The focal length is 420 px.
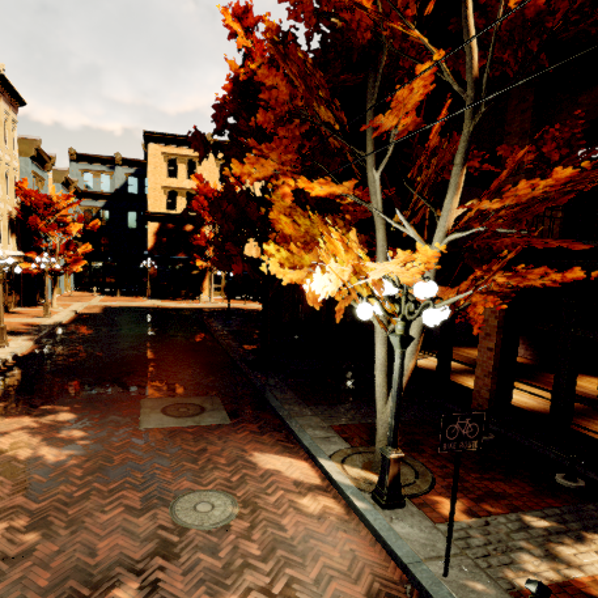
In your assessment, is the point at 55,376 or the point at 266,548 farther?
the point at 55,376

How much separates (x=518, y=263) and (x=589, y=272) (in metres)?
1.44

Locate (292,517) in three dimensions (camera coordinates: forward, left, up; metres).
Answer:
(6.07, 0.12, -3.25)

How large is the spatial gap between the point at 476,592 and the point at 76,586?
452 centimetres

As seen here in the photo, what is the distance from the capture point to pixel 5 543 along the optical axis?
493 cm

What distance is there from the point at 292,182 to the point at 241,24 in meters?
7.97

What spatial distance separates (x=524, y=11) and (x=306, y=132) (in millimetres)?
8624

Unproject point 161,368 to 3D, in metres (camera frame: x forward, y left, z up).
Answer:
(13.99, 4.78, -2.40)

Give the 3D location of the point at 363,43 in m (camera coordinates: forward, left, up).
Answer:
(6.79, -0.95, 3.93)

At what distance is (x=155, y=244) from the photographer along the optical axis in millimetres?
38702

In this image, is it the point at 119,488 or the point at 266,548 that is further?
the point at 119,488

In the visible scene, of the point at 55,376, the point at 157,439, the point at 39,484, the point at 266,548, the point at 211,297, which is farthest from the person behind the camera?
the point at 211,297

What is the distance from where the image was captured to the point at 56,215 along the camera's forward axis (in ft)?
88.1

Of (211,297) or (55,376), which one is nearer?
(55,376)

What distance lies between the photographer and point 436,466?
7.88 m

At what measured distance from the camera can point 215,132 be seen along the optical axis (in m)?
14.0

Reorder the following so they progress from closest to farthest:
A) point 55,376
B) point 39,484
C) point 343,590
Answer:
1. point 343,590
2. point 39,484
3. point 55,376

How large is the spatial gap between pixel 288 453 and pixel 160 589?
3.97 m

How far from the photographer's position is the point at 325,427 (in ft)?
30.6

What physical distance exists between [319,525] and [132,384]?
8065 mm

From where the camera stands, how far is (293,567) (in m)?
5.04

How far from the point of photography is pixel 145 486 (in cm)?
657

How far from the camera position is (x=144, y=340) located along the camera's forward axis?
18582 millimetres
